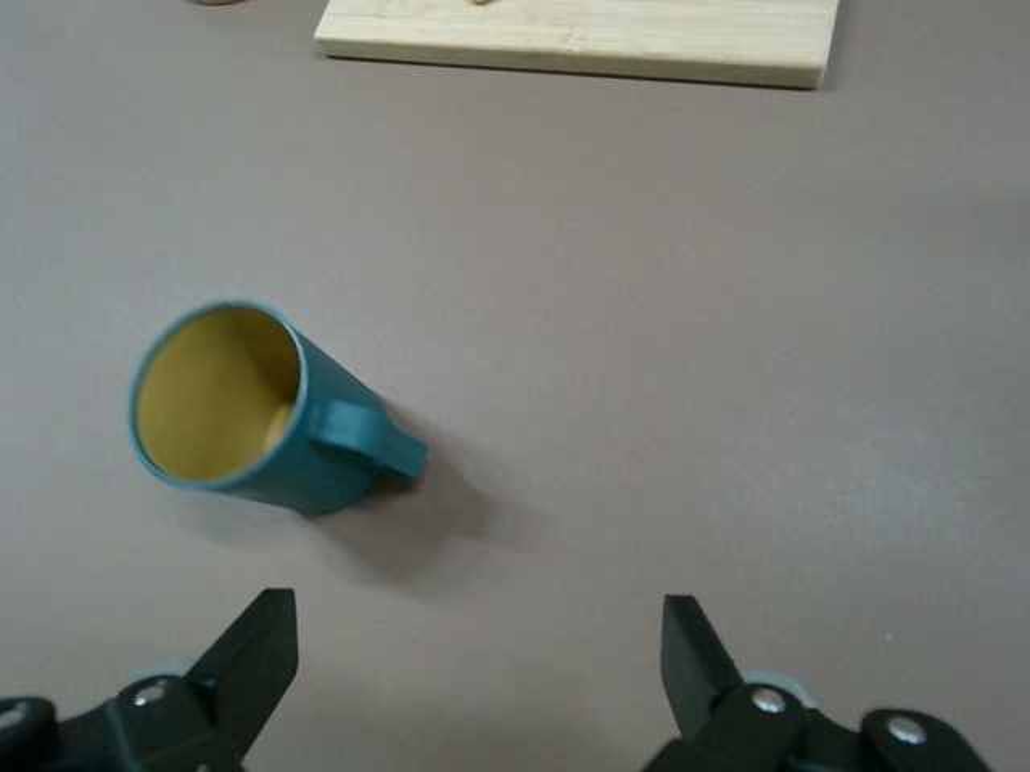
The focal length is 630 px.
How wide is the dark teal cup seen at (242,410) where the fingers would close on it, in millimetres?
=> around 69 mm
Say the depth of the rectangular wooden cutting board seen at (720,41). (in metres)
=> around 0.355 m
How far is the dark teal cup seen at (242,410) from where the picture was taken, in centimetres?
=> around 31.4 cm
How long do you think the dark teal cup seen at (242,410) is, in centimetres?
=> around 11.5 cm
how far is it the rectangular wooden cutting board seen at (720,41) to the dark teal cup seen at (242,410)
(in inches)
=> around 13.1 in
